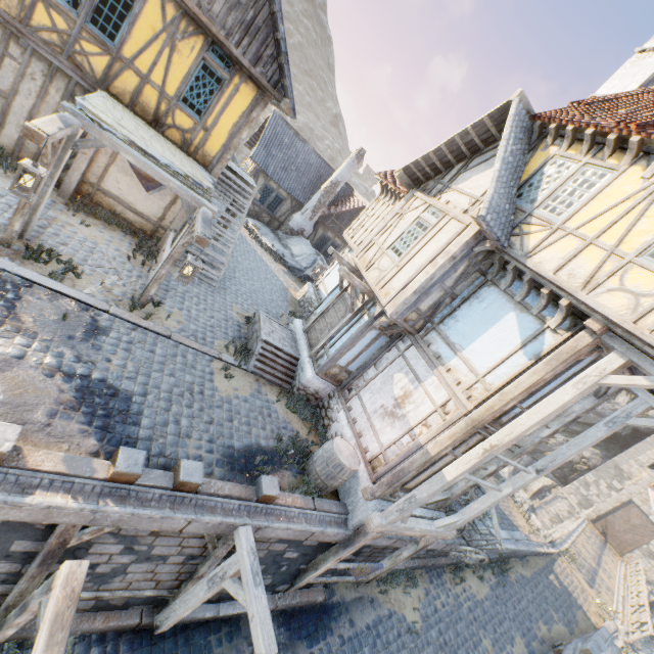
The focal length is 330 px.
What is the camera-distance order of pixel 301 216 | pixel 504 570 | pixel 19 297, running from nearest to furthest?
1. pixel 19 297
2. pixel 504 570
3. pixel 301 216

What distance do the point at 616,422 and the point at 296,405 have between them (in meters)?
7.87

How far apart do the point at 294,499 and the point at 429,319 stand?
5.61 meters

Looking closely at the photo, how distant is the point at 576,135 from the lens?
24.5ft

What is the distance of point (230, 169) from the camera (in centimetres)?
1315

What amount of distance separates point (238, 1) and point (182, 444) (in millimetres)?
10228

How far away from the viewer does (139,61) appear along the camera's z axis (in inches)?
324

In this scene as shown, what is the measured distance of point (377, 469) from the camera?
26.9 feet

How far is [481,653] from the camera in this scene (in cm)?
1063

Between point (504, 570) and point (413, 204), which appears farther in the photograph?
point (504, 570)

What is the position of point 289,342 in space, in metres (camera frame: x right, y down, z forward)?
(-1.26, 0.54, 11.06)

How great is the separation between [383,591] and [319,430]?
18.3 ft

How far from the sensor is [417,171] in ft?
35.1

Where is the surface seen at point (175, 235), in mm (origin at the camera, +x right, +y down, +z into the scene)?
(-4905, -2956, 10570)

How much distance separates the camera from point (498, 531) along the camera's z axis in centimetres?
1052

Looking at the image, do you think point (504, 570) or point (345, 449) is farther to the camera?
point (504, 570)

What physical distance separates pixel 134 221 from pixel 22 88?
3.69 metres

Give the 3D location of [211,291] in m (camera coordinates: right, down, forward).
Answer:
(-4.03, -1.22, 11.35)

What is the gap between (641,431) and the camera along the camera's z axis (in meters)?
31.4

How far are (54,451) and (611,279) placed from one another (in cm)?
953

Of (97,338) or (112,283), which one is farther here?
(112,283)

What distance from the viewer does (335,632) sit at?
870 centimetres

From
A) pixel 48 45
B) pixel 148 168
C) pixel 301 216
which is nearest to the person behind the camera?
pixel 148 168
